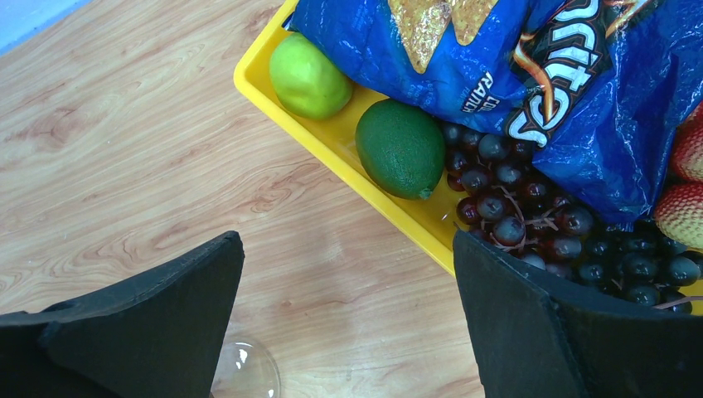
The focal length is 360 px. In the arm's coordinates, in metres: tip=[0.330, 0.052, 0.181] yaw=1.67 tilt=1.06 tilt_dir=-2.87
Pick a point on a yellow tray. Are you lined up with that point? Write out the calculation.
Yellow tray: at (327, 150)
Where the gripper would land, going straight down: (400, 247)
Error right in the picture ≈ -0.042 m
Error up in the picture ≈ 0.073 m
Picture right, in the arm's axes = (cos(yaw), sin(yaw)) = (cos(1.67), sin(1.67)) = (-0.099, 0.995)
Picture up, in the arm's axes = (-sin(yaw), cos(yaw)) = (-0.995, -0.099)
Move = error right * picture right + error up * picture up = -0.042 * (-0.099, 0.995) + 0.073 * (-0.995, -0.099) = (-0.068, -0.049) m
Target = tip + move = (0.330, 0.052) + (-0.068, -0.049) = (0.262, 0.003) m
Distance to move = sqrt((-0.068)^2 + (-0.049)^2) = 0.084 m
Lined up (within 0.02 m)? 0.084 >= 0.02, so no
